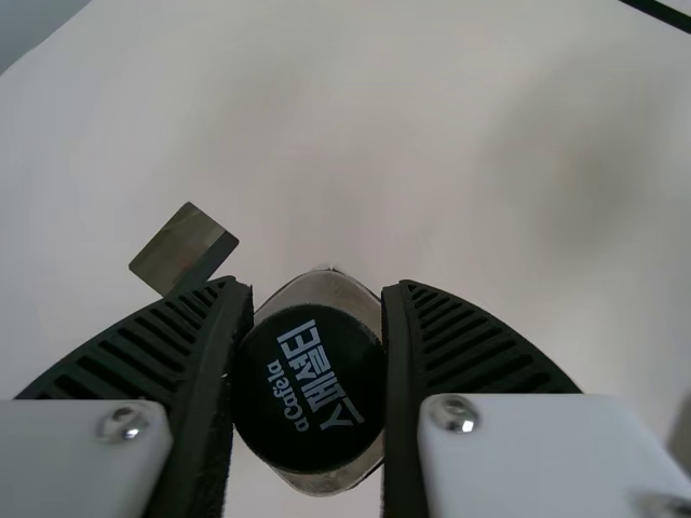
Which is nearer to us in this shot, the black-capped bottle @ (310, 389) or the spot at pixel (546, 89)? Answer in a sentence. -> Between the black-capped bottle @ (310, 389) and the spot at pixel (546, 89), the one that comes first in depth is the black-capped bottle @ (310, 389).
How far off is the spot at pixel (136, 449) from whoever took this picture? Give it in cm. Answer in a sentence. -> From the lens, the spot at pixel (136, 449) is about 6.0 cm away.
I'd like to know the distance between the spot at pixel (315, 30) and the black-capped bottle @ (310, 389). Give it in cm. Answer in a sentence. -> The segment joining the spot at pixel (315, 30) and the black-capped bottle @ (310, 389) has a length of 33.3 cm.
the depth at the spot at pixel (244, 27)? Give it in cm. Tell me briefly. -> The depth of the spot at pixel (244, 27) is 35.3 cm.
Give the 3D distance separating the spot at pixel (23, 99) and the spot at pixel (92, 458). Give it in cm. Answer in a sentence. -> The real-world distance between the spot at pixel (23, 99) and the spot at pixel (92, 458) is approximately 38.5 cm.
